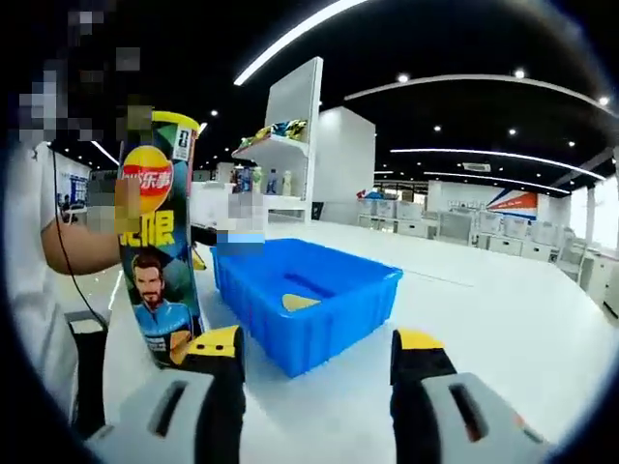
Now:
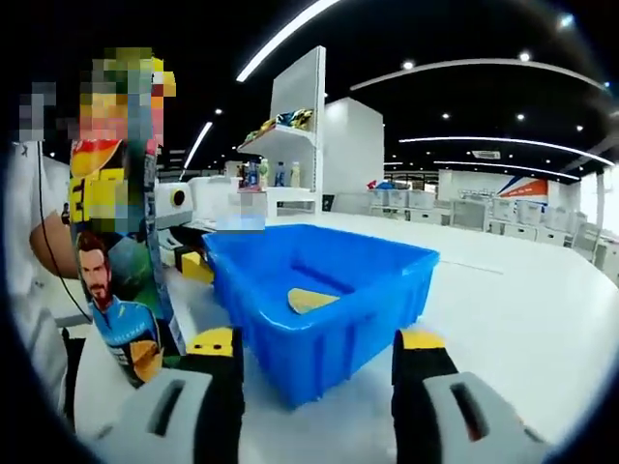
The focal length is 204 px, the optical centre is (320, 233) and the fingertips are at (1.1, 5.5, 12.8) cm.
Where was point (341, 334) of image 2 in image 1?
[324, 327]
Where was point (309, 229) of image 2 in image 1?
[299, 243]
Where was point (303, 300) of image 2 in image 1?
[293, 302]
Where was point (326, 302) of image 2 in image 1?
[311, 304]
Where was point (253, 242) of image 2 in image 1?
[255, 253]
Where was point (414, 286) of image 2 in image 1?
[381, 295]
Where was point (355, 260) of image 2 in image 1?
[339, 273]
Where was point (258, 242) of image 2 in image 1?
[259, 253]
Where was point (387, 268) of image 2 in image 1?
[360, 279]
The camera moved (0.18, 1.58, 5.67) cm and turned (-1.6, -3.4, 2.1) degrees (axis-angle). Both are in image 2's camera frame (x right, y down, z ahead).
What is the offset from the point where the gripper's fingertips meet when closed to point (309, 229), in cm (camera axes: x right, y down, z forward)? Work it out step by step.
In image 1: (299, 243)
Lens distortion: small
With the camera's turn undone = (299, 243) rotated by (1.6, 3.4, -2.1) degrees = (311, 238)
Disparity in y = 238 - 229 = 9 px, too small to triangulate
Estimated depth ≈ 31.3 cm
Right of the camera = (x - centre x) · depth / focal length = (309 - 320) · 31.3 / 204 = -1.7 cm
Down from the camera = (y - centre y) · depth / focal length = (229 - 233) · 31.3 / 204 = -0.6 cm
Offset = (right, down, depth) - fingertips = (-1.7, -0.6, 31.3) - (1.1, 5.5, 12.8) = (-2.8, -6.1, 18.5) cm
Between the fingers? no
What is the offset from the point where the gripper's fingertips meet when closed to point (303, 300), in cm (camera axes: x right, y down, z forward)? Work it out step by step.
In image 1: (293, 302)
Lens distortion: small
With the camera's turn undone = (293, 302) rotated by (1.6, 3.4, -2.1) degrees = (308, 296)
Disparity in x = 308 - 303 = 5 px, too small to triangulate
Estimated depth ≈ 20.2 cm
Right of the camera ≈ -1.7 cm
Down from the camera ≈ 6.9 cm
Offset = (right, down, depth) - fingertips = (-1.7, 6.9, 20.2) - (1.1, 5.5, 12.8) = (-2.8, 1.4, 7.4) cm
Between the fingers? no
